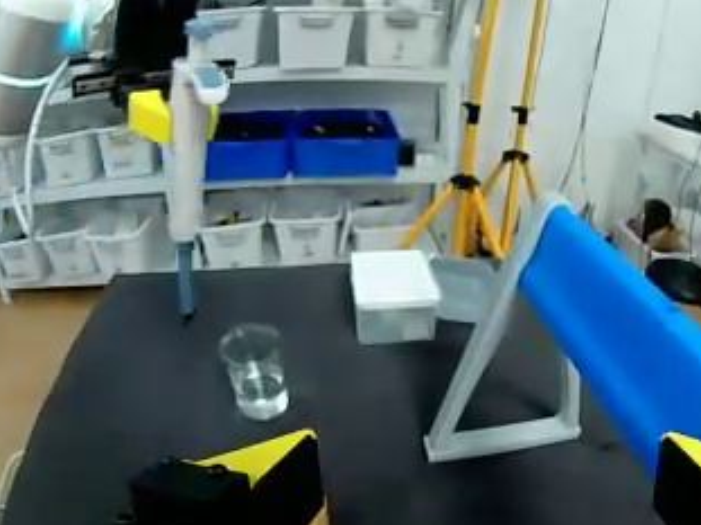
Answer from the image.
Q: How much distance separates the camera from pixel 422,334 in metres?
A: It's 0.60 metres away.
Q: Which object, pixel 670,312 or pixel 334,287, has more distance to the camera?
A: The more distant is pixel 334,287.
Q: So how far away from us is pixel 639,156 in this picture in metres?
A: It's about 2.43 metres away.
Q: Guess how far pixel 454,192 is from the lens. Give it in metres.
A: 1.85 metres from the camera.
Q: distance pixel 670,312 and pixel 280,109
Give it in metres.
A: Around 2.31 metres, point to point.
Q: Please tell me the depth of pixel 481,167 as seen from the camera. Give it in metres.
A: Pixel 481,167 sits about 2.39 metres away.
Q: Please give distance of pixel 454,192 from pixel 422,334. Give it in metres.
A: Estimated: 1.34 metres.
